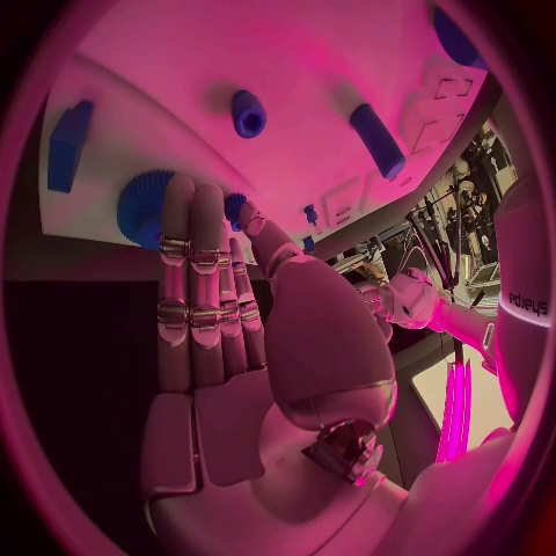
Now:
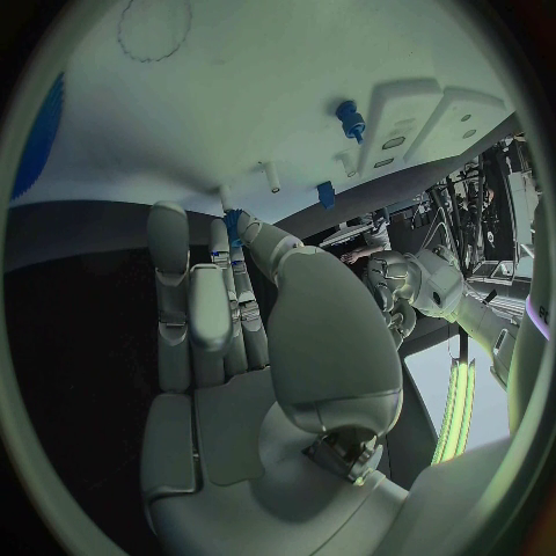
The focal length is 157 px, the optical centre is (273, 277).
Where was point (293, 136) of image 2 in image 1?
[282, 223]
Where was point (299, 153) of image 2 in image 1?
[287, 229]
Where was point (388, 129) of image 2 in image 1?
[336, 207]
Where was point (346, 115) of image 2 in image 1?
[308, 212]
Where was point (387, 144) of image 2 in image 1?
[340, 212]
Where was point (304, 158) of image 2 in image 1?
[290, 230]
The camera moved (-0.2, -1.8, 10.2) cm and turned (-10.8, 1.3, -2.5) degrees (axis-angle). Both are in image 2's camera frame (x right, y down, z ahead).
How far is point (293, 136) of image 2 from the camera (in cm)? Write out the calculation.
Match in image 1: (282, 223)
Lens distortion: too large to triangulate
Estimated depth ~ 9.0 cm
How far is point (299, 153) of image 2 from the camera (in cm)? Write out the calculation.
Match in image 1: (287, 229)
Lens distortion: too large to triangulate
Estimated depth ~ 11.0 cm
